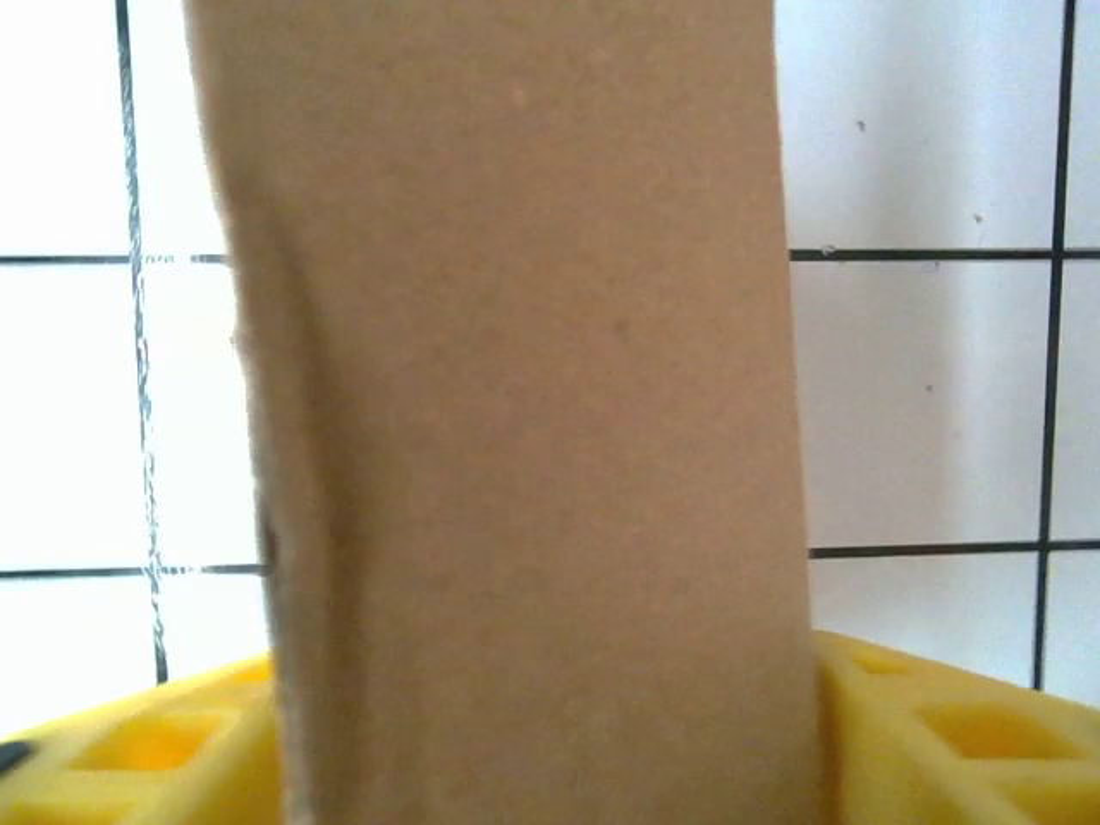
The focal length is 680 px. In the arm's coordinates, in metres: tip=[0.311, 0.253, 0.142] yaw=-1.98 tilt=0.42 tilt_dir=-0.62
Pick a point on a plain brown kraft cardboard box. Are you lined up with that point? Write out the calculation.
Plain brown kraft cardboard box: at (502, 213)
Going straight down, the gripper lands at: (564, 670)
Gap right in the picture ~ -0.008 m
Gap up in the picture ~ 0.056 m
Picture right, in the arm's axes = (cos(yaw), sin(yaw)) = (cos(-1.98), sin(-1.98)) = (-0.398, -0.917)
Picture up, in the arm's axes = (-sin(yaw), cos(yaw)) = (0.917, -0.398)
Move = gap right * picture right + gap up * picture up = -0.008 * (-0.398, -0.917) + 0.056 * (0.917, -0.398) = (0.055, -0.015) m
Goal = tip + move = (0.311, 0.253) + (0.055, -0.015) = (0.366, 0.238) m
Length of the move = sqrt(0.055**2 + (-0.015)**2) = 0.057 m
Lined up (within 0.02 m)? 0.057 >= 0.02, so no
